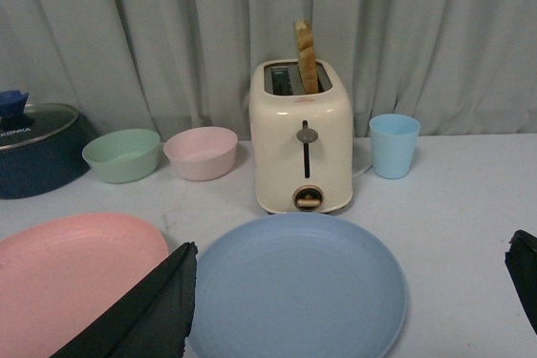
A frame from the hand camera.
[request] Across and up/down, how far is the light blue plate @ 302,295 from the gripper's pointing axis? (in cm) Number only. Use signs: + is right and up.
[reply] -1.3, -26.4
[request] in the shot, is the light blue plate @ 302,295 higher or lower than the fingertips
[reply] lower
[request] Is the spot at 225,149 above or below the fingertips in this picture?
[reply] above
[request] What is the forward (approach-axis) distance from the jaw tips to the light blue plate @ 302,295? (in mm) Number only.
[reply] 206
